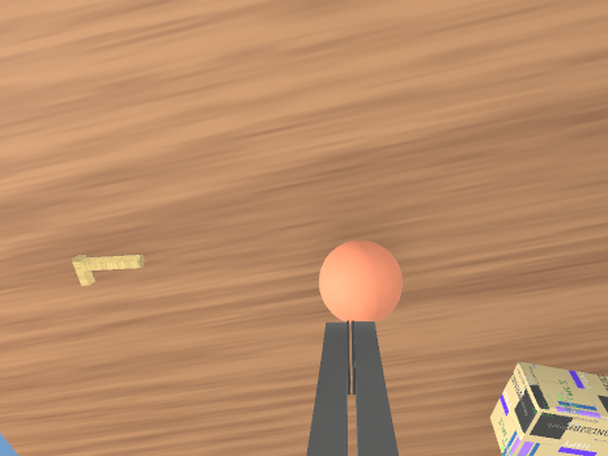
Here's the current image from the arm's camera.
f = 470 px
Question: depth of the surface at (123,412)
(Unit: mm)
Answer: That's 340 mm.

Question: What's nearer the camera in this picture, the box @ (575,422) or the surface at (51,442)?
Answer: Closer: the box @ (575,422)

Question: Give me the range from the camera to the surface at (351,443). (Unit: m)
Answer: Its depth is about 0.343 m.

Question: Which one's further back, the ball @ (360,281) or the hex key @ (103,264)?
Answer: The hex key.

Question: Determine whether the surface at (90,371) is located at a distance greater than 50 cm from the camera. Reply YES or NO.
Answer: NO

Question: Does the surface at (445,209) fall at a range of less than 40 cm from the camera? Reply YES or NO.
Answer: YES

